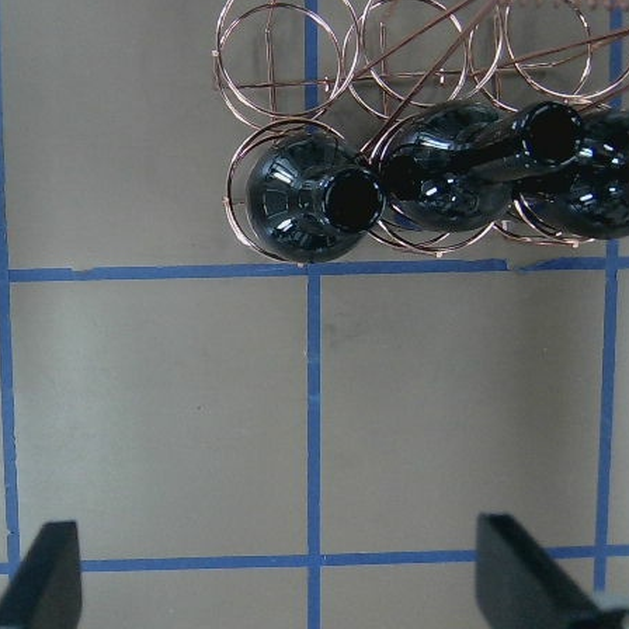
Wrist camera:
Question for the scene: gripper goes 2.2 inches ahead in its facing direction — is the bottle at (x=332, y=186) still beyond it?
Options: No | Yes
Yes
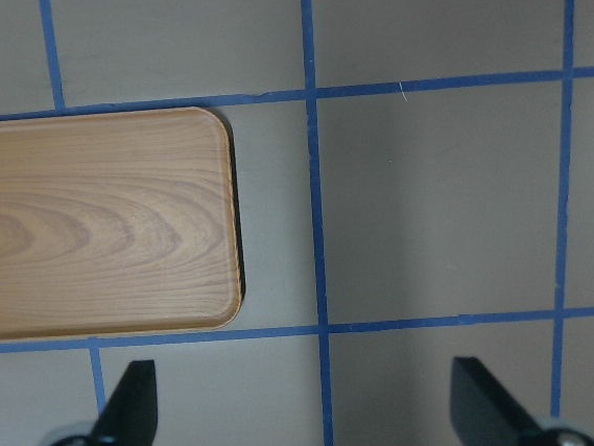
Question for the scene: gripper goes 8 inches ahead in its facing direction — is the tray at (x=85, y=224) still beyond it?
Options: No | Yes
Yes
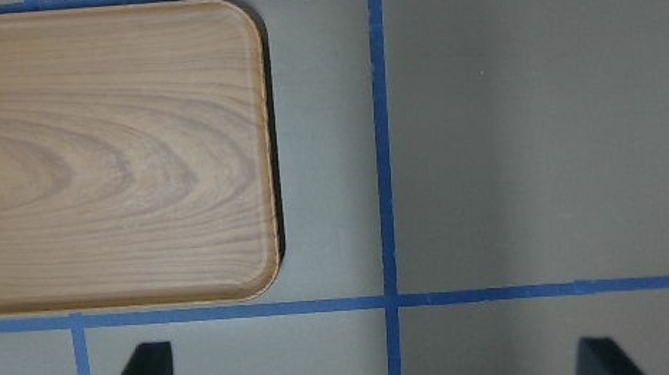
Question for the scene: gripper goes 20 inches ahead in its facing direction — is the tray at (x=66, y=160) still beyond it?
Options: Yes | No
No
